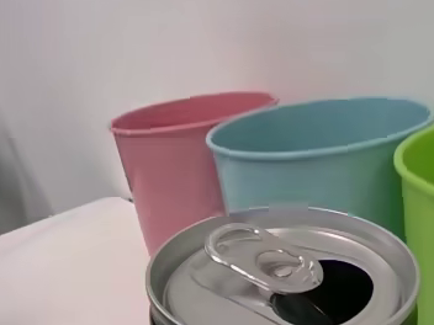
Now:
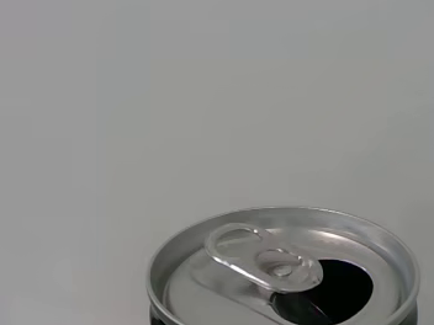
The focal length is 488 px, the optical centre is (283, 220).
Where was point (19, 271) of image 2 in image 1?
[156, 25]
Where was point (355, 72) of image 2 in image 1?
out of view
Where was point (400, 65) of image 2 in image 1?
out of view
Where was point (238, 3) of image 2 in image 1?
out of view
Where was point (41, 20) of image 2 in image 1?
out of view
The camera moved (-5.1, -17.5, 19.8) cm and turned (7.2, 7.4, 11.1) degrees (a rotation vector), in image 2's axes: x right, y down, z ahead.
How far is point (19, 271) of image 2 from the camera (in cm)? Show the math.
Match in image 1: (156, 25)
Lens distortion: small
Corrected for the turn = (156, 25) rotated by (-7.2, -7.4, -11.1) degrees = (62, 119)
Disparity in y = 119 - 271 = -152 px
Pixels from centre = 119 - 220 = -101 px
Depth = (focal length · move down - pixels from centre · move ahead) / disparity = (488 · (-17.5) - (-101) · 19.8) / (-152) = (-8540 - (-1999.8)) / (-152) = -6540.2 / (-152) = 43.0 cm
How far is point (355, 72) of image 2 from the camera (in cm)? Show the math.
Match in image 1: out of view, so can't triangulate
Estimated depth ≈ 16.6 cm
